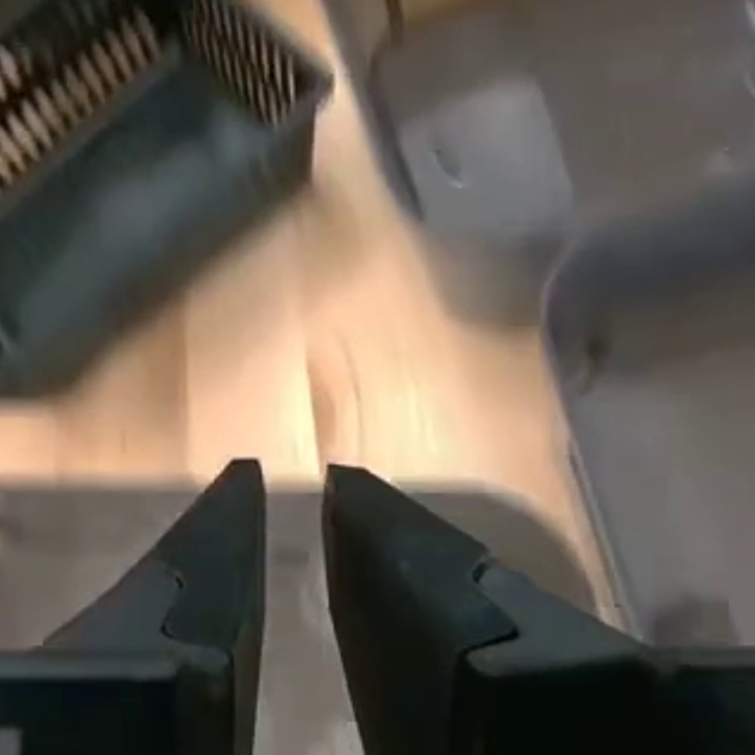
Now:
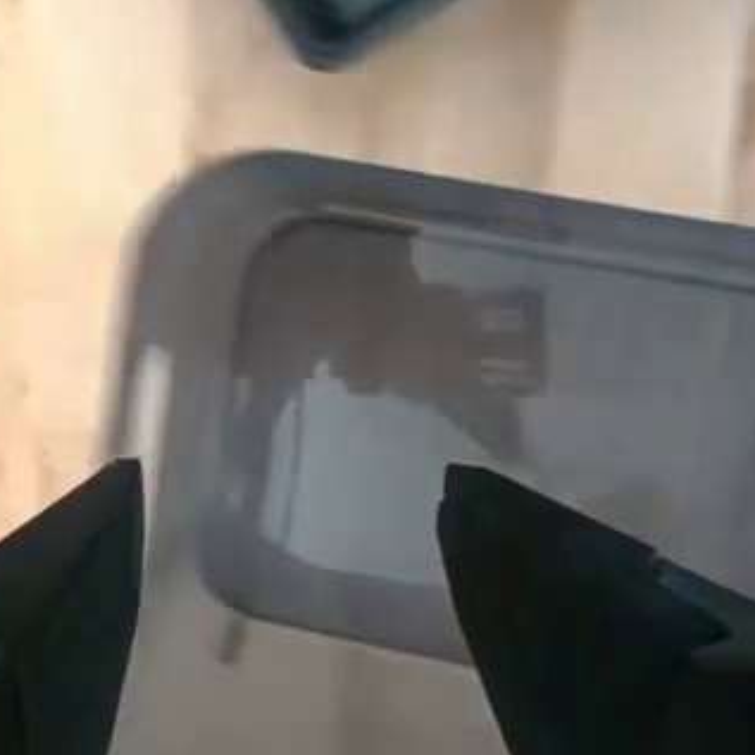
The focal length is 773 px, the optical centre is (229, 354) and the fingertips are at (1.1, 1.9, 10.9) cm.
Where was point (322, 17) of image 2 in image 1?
out of view
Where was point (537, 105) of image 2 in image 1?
[175, 433]
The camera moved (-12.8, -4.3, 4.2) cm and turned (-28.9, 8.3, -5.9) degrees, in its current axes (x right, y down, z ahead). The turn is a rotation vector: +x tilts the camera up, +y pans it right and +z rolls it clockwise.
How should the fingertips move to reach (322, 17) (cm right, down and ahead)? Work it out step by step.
In image 1: out of view, so can't triangulate
Depth ≈ 14.8 cm
Right of the camera = (x - centre x) * depth / focal length = (322 - 229) * 14.8 / 773 = 1.8 cm
Down from the camera = (y - centre y) * depth / focal length = (17 - 354) * 14.8 / 773 = -6.5 cm
From the fingertips = (right, down, depth) - fingertips = (1.8, -6.5, 14.8) - (1.1, 1.9, 10.9) = (0.7, -8.4, 3.9) cm
Is that point where the fingertips would close? no
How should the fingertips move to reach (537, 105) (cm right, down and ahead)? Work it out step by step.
In image 1: (175, 433)
Lens distortion: small
Corrected for the turn = (175, 433) rotated by (28.9, -8.3, 5.9) degrees = (62, 9)
Shift in x = 62 - 537 = -475 px
Pixels from centre = 62 - 229 = -167 px
Depth = (focal length * move right - pixels from centre * move ahead) / shift = (773 * (-12.8) - (-167) * 4.2) / (-475) = (-9894.4 - (-701.4)) / (-475) = -9193 / (-475) = 19.4 cm
Right of the camera = (x - centre x) * depth / focal length = (537 - 229) * 19.4 / 773 = 7.7 cm
Down from the camera = (y - centre y) * depth / focal length = (105 - 354) * 19.4 / 773 = -6.2 cm
From the fingertips = (right, down, depth) - fingertips = (7.7, -6.2, 19.4) - (1.1, 1.9, 10.9) = (6.6, -8.1, 8.5) cm
Is that point where the fingertips would close? no
